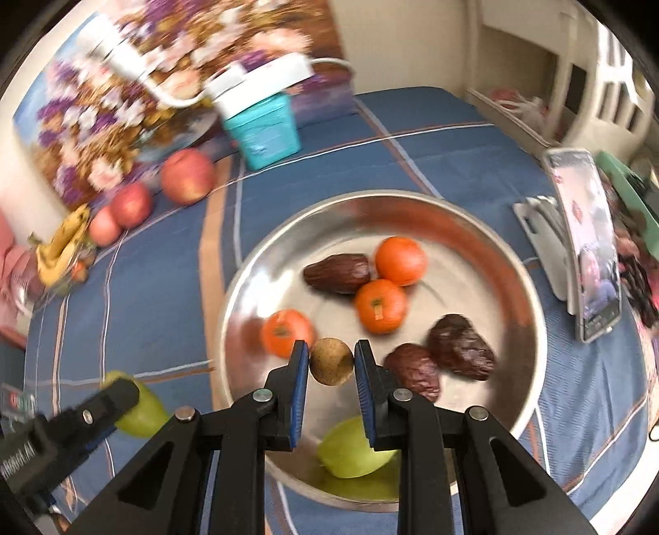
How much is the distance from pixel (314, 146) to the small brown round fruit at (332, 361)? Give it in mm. 284mm.
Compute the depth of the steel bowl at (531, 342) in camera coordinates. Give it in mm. 126mm.
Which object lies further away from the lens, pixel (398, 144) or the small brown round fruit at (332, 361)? Pixel (398, 144).
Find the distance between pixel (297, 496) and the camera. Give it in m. 0.134m.
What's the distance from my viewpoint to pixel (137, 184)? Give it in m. 0.292m.
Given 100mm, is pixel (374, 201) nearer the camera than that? Nope.
